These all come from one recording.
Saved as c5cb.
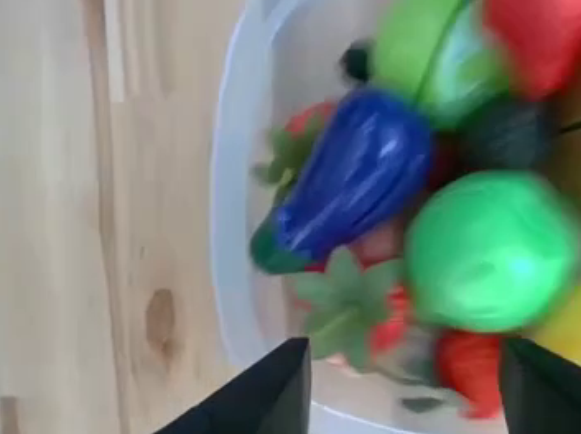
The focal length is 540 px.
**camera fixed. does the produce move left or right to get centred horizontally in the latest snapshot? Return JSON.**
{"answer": "left"}

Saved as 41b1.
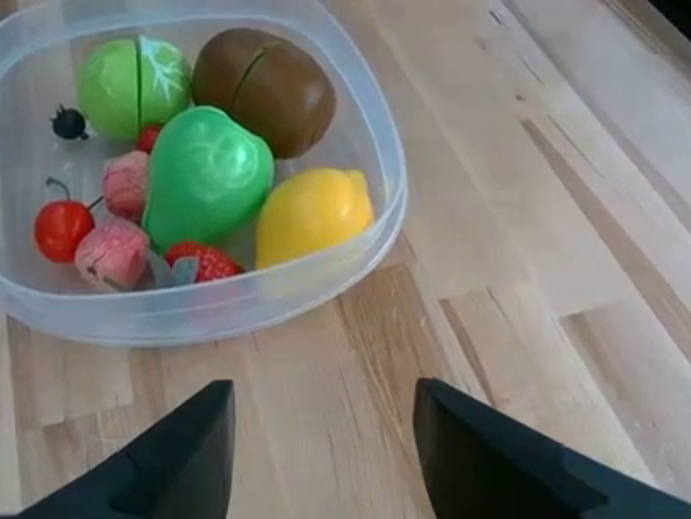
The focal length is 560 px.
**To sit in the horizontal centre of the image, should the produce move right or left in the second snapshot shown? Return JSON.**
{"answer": "right"}

